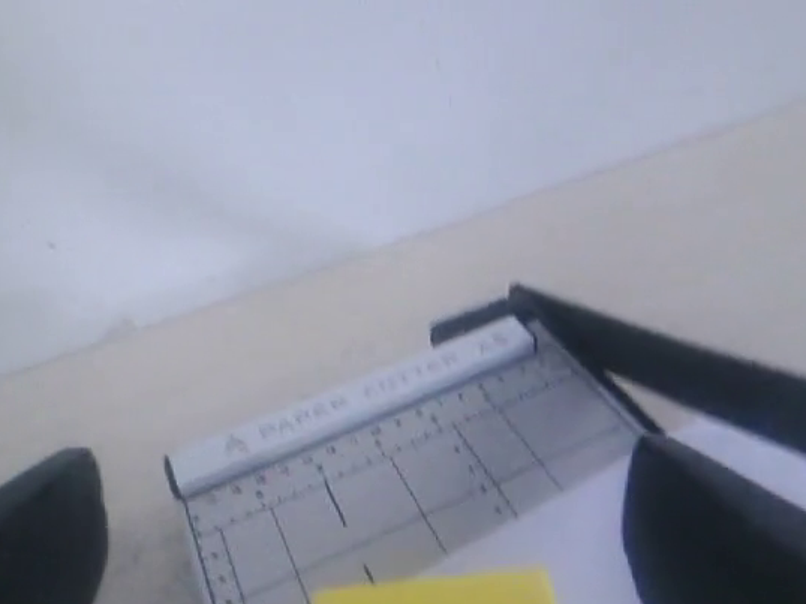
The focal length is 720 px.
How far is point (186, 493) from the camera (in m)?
0.281
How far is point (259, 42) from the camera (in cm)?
35.4
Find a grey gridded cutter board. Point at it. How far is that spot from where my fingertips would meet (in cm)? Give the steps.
Where the fingertips would meet: at (356, 495), depth ≈ 12.1 cm
Grey gridded cutter board: at (363, 483), depth ≈ 27.9 cm
Ahead = object depth - fingertip depth = 27.9 - 12.1 = 15.8 cm
Right of the fingertips ≈ 0.2 cm
Down from the fingertips ≈ 3.2 cm
Straight-line distance = √(ahead² + right² + down²) = √(15.8² + 0.2² + 3.2²) = 16.1 cm
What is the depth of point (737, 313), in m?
0.384
